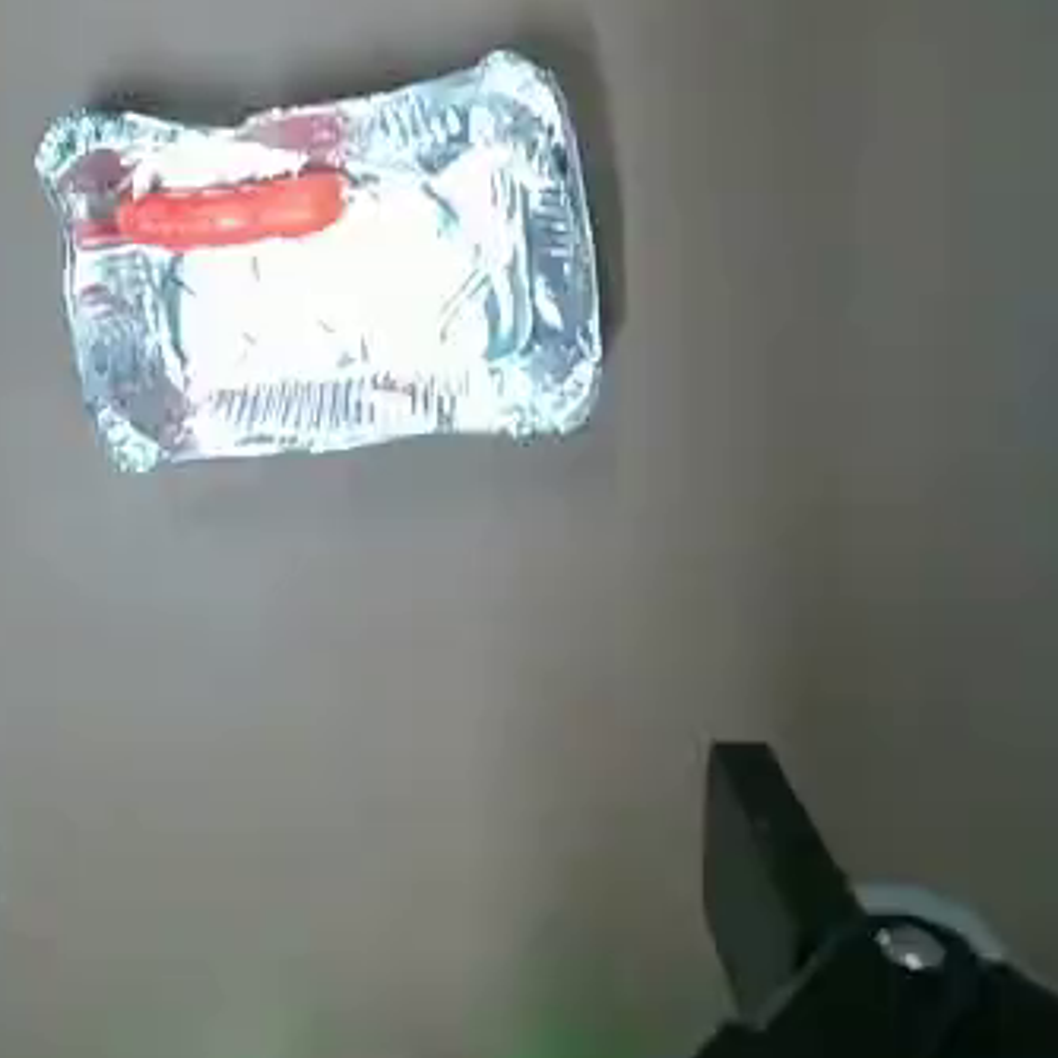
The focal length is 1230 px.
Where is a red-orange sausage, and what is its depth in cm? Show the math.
Location: (289, 204)
Edge pixels: (118, 226), (344, 199)
Size in the image = √((344 - 118)² + (226 - 199)²) = 228 px
True size ≈ 9.7 cm
Depth = focal length × true size / size in the image = 1230 × 9.7 / 228 = 52.3 cm
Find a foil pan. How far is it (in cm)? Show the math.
Location: (365, 267)
Edge pixels: (68, 307), (589, 234)
Size in the image = √((589 - 68)² + (307 - 234)²) = 526 px
True size ≈ 22.6 cm
Depth = focal length × true size / size in the image = 1230 × 22.6 / 526 = 52.8 cm
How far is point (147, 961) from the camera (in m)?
0.65
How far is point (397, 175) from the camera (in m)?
0.52
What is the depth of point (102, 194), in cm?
51.4
